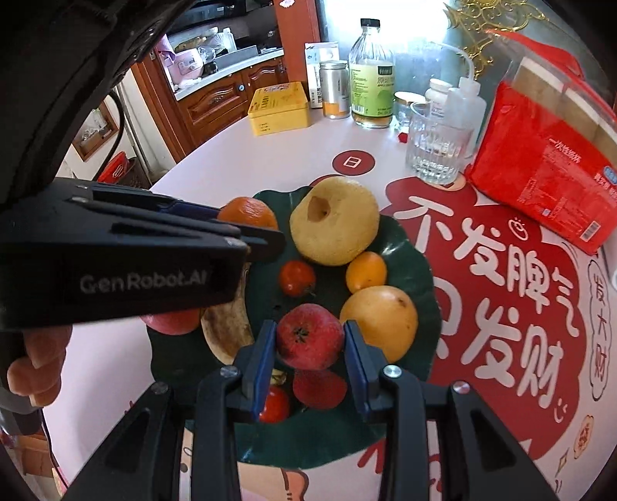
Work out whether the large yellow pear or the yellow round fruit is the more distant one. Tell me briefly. The more distant is the large yellow pear.
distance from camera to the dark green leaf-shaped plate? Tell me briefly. Estimated at 174 mm.
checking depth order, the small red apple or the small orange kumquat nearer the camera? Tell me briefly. Pretty sure it's the small red apple.
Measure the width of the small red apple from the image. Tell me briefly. Around 32 mm, I'd say.
